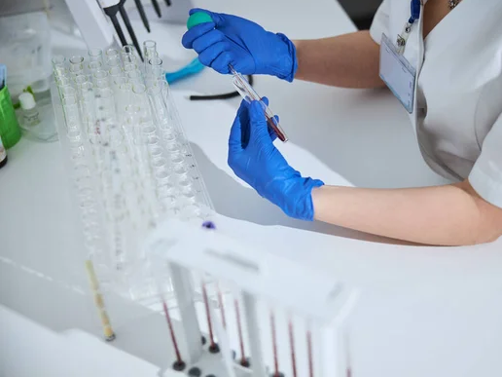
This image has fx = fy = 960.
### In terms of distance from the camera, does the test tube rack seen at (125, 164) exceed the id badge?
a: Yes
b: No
b

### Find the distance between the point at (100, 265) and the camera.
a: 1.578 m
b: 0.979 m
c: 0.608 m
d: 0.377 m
b

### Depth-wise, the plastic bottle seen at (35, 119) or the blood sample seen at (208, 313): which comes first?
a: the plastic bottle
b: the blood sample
b

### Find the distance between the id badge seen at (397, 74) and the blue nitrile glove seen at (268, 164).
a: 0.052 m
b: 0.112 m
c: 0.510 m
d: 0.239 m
d

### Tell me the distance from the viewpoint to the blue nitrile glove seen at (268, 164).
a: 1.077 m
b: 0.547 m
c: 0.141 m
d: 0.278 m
a

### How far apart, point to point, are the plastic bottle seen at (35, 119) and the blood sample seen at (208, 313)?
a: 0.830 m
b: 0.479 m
b

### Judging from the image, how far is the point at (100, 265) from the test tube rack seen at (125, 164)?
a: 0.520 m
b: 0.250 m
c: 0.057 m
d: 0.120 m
d

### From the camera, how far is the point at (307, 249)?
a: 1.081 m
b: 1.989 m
a

